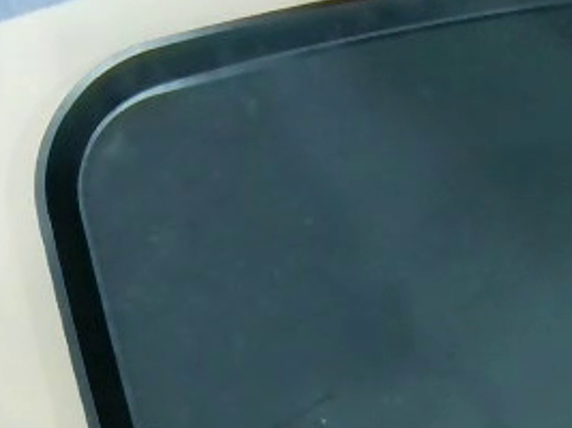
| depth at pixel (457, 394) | 28.1 centimeters |
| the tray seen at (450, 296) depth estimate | 29.2 centimeters |
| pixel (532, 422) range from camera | 27.9 centimeters |
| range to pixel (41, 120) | 30.8 centimeters |
